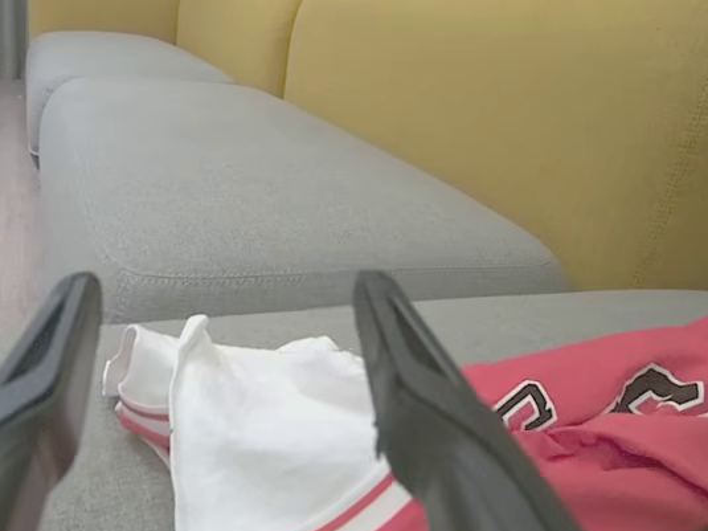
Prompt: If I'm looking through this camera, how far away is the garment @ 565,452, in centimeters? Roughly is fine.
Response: Roughly 31 centimeters

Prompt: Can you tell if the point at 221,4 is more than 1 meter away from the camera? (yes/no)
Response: Yes

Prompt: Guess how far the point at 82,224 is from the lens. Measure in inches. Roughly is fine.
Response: Roughly 26 inches

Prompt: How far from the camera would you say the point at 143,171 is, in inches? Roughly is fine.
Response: Roughly 30 inches

